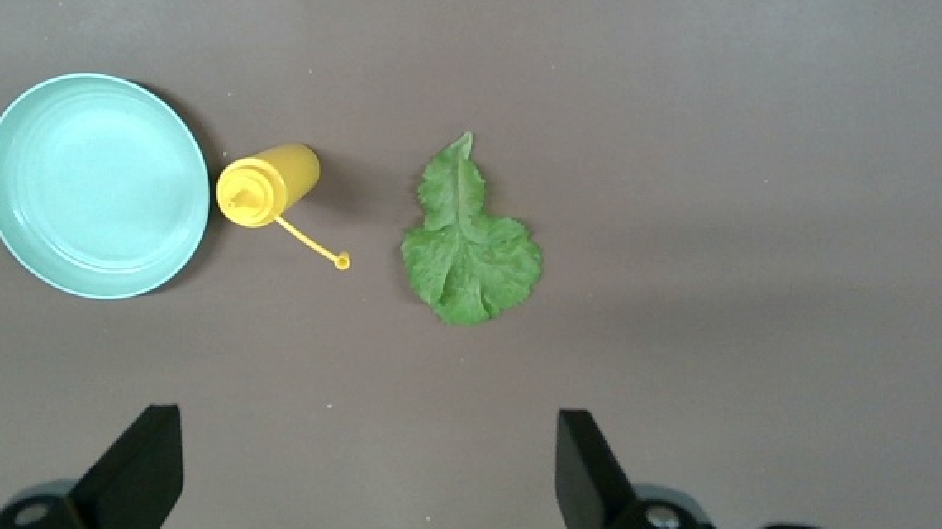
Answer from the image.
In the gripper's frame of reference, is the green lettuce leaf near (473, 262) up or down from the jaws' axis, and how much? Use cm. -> down: 4.9
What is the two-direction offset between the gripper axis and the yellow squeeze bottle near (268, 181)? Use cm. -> left: 8.4, up: 3.6
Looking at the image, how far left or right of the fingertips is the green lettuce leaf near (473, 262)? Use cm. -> right: 6.4
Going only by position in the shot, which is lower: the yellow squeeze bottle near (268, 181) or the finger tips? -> The finger tips.
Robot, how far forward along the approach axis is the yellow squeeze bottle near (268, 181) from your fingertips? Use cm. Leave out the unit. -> 26.3
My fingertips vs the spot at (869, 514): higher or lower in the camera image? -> Higher.
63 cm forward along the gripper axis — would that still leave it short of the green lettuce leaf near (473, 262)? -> No.
